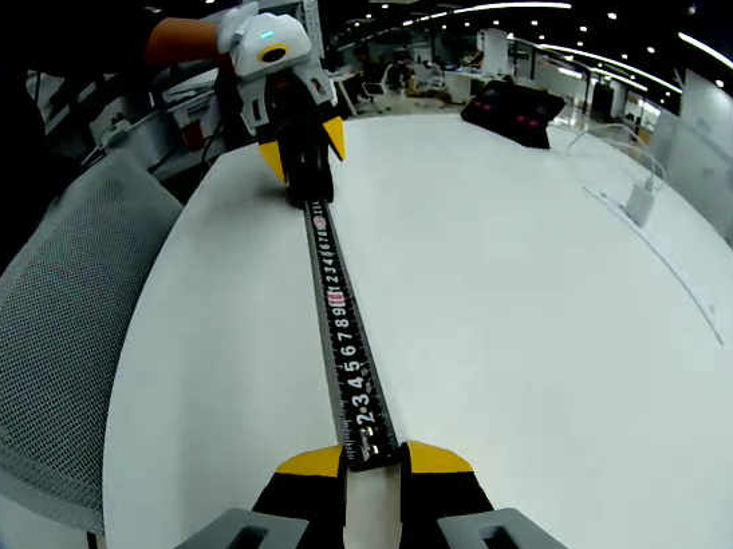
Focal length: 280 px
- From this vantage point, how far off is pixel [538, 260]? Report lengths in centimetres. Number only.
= 20.8
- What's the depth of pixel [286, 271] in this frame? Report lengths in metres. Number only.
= 0.222
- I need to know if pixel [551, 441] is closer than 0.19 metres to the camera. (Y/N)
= Y
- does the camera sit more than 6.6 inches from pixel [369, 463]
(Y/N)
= N
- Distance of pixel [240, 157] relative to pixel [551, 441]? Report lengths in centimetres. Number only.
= 61.4
